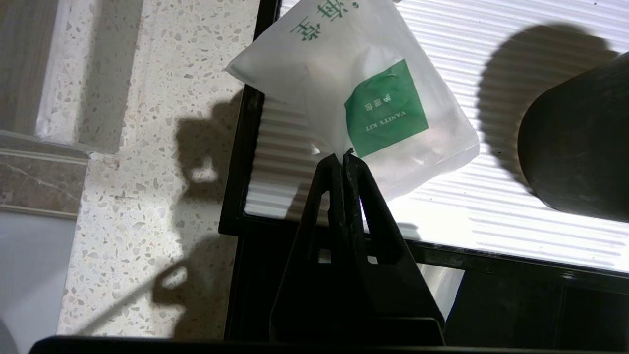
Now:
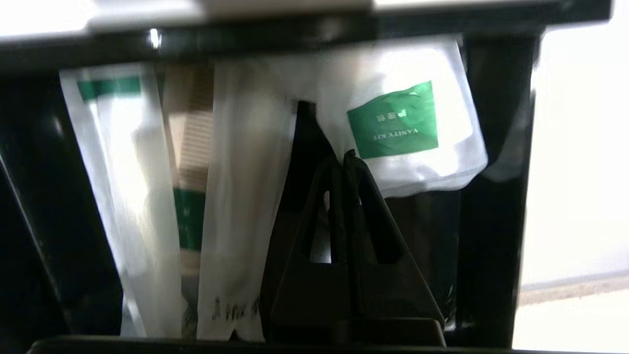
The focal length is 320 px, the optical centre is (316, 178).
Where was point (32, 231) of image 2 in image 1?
[244, 312]
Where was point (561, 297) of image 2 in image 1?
out of view
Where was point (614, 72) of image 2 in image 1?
out of view
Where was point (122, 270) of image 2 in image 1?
out of view
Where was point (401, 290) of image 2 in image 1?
on the gripper
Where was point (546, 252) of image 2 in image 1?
out of view
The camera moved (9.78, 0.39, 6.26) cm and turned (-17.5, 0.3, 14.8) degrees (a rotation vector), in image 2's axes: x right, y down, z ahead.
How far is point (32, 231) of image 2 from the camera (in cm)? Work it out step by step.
Match in image 1: (244, 312)
Lens distortion: small
Corrected for the turn = (244, 312) rotated by (17.5, -0.3, -14.8) degrees = (270, 221)
Parallax in x = 270 - 32 = 238 px
Pixels from centre = 270 - 316 = -46 px
Depth = (focal length × move right - pixels from centre × move ahead) / parallax = (320 × 9.78 - (-46) × 6.26) / 238 = (3129.6 - (-287.96)) / 238 = 3417.56 / 238 = 14.4 cm
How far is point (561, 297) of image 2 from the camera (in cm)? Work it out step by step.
Match in image 1: out of view, so can't triangulate
Estimated depth ≈ 19.3 cm
